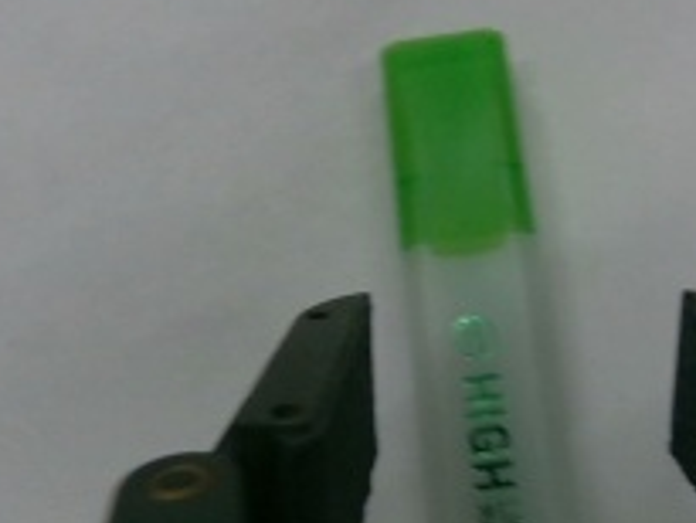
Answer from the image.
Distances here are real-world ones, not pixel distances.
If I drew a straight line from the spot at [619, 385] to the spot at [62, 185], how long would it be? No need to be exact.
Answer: 12 centimetres
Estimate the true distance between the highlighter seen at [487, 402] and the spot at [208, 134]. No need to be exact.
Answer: 8 centimetres
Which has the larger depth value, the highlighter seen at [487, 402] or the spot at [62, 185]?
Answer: the spot at [62, 185]
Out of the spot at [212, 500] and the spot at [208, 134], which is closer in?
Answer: the spot at [212, 500]
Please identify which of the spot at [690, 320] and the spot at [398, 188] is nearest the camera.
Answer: the spot at [690, 320]
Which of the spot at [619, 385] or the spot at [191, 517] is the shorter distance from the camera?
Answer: the spot at [191, 517]
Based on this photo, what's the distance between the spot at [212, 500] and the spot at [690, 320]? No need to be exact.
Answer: 6 centimetres
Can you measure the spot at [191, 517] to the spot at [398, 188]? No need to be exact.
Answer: 9 centimetres
